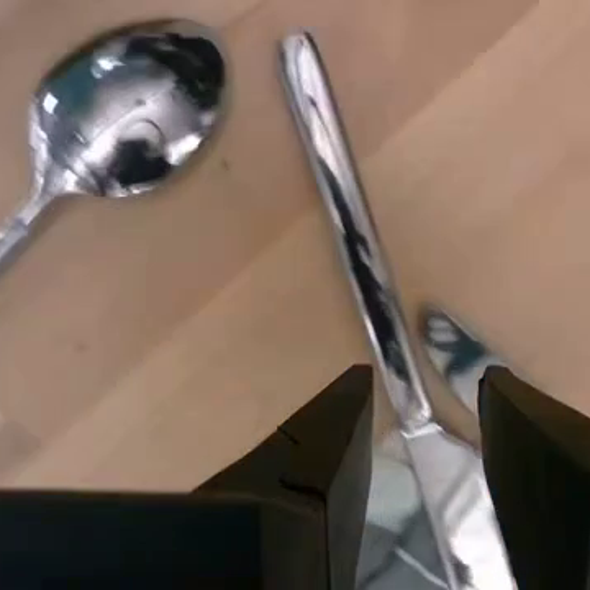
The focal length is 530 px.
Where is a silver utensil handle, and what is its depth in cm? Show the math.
Position in the image: (307, 82)
Edge pixels: (291, 37), (417, 428)
Size in pixels = √((417 − 291)² + (428 − 37)²) = 411 px
True size ≈ 11.2 cm
Distance = focal length × true size ÷ size in pixels = 530 × 11.2 ÷ 411 = 14.4 cm
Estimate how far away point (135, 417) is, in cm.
14.8
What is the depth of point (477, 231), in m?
0.15
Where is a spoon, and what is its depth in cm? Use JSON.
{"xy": [128, 100], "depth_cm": 13.2}
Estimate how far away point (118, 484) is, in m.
0.15
